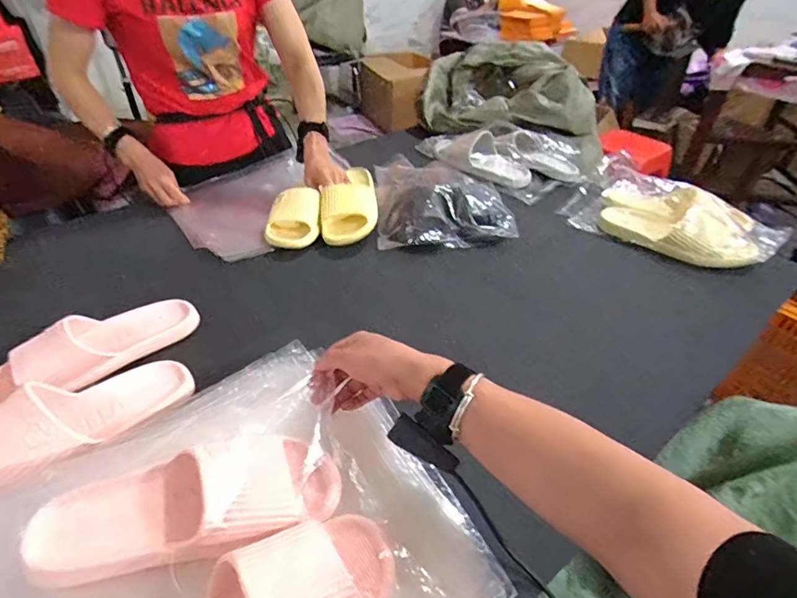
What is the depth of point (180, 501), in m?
0.39
